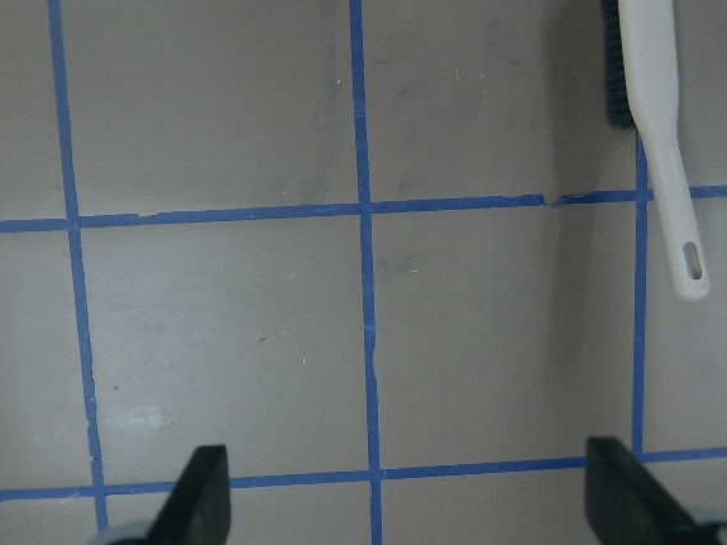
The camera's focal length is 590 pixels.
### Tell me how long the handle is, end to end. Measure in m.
From one end to the other, the handle is roughly 0.121 m.

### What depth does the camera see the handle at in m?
The distance from the camera to the handle comes out to 0.431 m.

